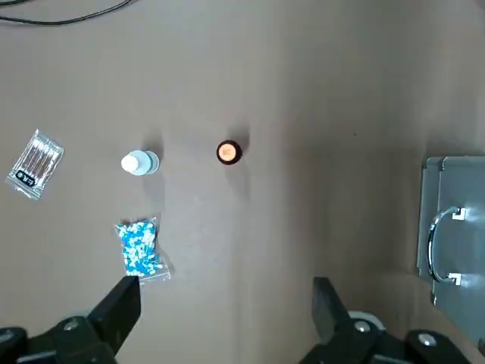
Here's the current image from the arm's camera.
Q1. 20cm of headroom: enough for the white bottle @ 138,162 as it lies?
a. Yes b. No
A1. a.

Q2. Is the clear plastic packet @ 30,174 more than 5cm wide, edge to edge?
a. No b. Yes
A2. b.

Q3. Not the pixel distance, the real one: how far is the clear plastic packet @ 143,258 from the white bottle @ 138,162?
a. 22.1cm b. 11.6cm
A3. a.

